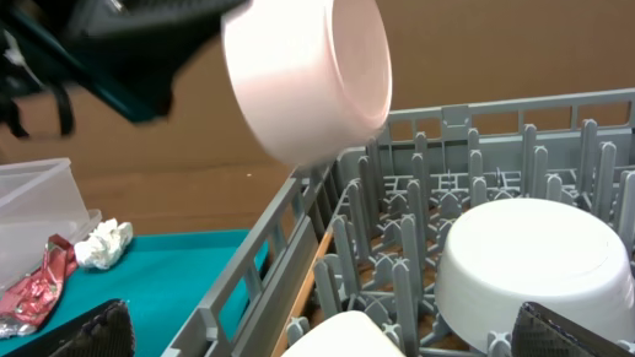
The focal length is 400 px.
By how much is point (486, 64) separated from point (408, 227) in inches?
13.56

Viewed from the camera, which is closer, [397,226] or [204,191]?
[397,226]

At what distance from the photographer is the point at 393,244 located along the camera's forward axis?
15.42 inches

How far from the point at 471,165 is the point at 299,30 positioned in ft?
1.137

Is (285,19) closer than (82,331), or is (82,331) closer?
(82,331)

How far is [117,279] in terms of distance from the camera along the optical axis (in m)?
0.454

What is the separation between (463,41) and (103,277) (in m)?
0.540

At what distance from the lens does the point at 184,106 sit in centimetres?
67.7

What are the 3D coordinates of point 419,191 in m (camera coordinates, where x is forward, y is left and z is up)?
(0.408, -0.105, -0.014)

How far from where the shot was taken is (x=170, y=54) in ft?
0.654

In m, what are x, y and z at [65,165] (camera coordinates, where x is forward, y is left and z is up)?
(0.550, 0.348, 0.019)

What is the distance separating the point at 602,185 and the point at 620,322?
19.2cm

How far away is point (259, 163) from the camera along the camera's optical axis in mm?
690

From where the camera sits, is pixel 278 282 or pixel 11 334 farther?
pixel 11 334

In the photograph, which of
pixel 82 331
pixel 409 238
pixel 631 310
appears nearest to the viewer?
pixel 82 331

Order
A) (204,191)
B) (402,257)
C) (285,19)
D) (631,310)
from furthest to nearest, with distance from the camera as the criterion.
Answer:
(204,191), (402,257), (631,310), (285,19)

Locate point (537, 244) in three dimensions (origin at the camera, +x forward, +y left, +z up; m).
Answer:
(0.230, -0.128, -0.039)

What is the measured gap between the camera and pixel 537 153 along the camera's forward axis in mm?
394

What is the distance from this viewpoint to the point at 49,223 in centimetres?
52.7

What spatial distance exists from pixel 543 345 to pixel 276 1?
0.164 m

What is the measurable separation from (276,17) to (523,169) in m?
0.354

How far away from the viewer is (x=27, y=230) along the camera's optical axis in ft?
1.626

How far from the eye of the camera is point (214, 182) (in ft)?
2.157
